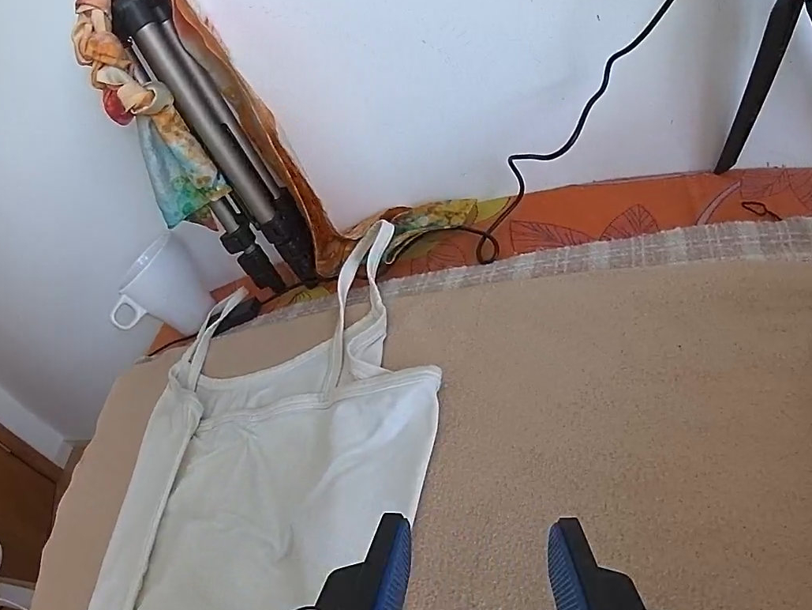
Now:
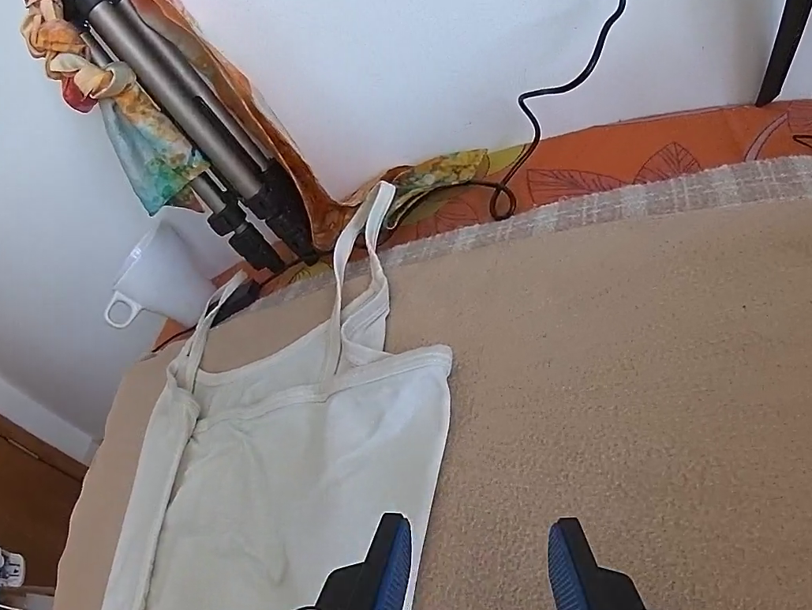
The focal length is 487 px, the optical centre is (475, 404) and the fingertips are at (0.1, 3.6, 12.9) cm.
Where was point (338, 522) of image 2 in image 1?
[341, 508]
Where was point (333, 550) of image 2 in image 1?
[336, 531]
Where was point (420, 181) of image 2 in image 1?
[416, 222]
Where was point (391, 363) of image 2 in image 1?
[389, 378]
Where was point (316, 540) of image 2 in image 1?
[320, 523]
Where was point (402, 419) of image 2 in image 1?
[398, 425]
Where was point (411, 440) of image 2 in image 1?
[405, 443]
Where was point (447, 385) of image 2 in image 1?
[437, 399]
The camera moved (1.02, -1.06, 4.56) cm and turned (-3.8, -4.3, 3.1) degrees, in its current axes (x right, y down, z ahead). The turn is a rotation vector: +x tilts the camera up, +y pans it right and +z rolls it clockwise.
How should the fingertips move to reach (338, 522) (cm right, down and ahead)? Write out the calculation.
Match in image 1: (341, 508)
Lens distortion: small
With the camera's turn undone = (341, 508) rotated by (3.8, 4.3, -3.1) degrees = (386, 479)
Disparity in x = 386 - 338 = 48 px
Pixels from centre = 386 - 475 = -89 px
Depth = (focal length * move right - pixels from centre * move ahead) / disparity = (487 * 1.02 - (-89) * 4.56) / 48 = (496.74 - (-405.84)) / 48 = 902.58 / 48 = 18.8 cm
Right of the camera: about -5.5 cm
Down from the camera: about 4.8 cm
Offset = (right, down, depth) - fingertips = (-5.5, 4.8, 18.8) - (0.1, 3.6, 12.9) = (-5.6, 1.2, 5.9) cm
Is that point where the fingertips would close? no
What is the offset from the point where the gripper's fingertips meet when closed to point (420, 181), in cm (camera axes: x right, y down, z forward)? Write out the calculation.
Match in image 1: (416, 222)
Lens distortion: significant, but it mostly cancels in the depth
With the camera's turn undone = (416, 222) rotated by (3.8, 4.3, -3.1) degrees = (441, 188)
Disparity in x = 441 - 420 = 21 px
Pixels from centre = 441 - 475 = -34 px
Depth = (focal length * move right - pixels from centre * move ahead) / disparity = (487 * 1.02 - (-34) * 4.56) / 21 = (496.74 - (-155.04)) / 21 = 651.78 / 21 = 31.0 cm
Right of the camera: about -3.7 cm
Down from the camera: about -15.4 cm
Offset = (right, down, depth) - fingertips = (-3.7, -15.4, 31.0) - (0.1, 3.6, 12.9) = (-3.8, -19.0, 18.1) cm
Is that point where the fingertips would close? no
